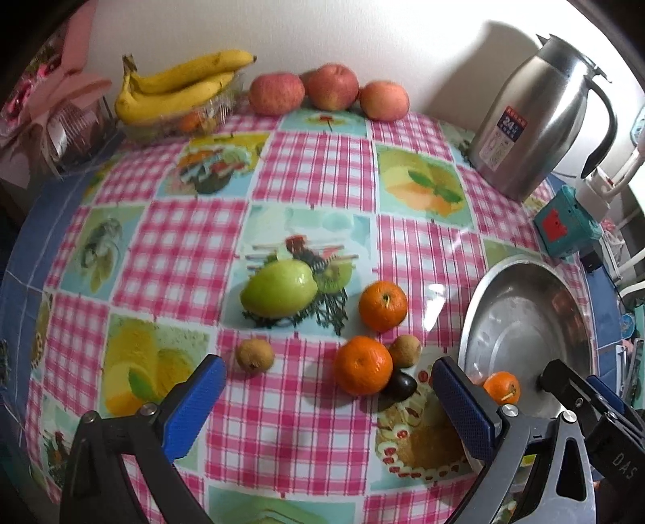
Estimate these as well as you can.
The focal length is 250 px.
**Question:** Which object, the green fruit at (x=278, y=288) or the dark plum, has the smaller real-world dimensions?
**Answer:** The dark plum

**Question:** what's the camera-frame offset from the dark plum at (x=399, y=385) to the green fruit at (x=278, y=288) (left/right, up/down, forward/back)? Give it in centimetres.
**Answer:** Left 8.1 centimeters, then up 6.6 centimeters, then forward 0.8 centimeters

